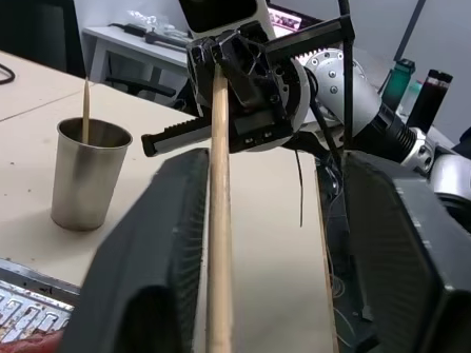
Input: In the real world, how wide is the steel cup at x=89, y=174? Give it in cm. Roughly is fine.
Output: 5
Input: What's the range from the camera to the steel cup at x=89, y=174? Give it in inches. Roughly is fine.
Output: 14
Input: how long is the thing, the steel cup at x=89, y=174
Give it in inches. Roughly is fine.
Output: 4
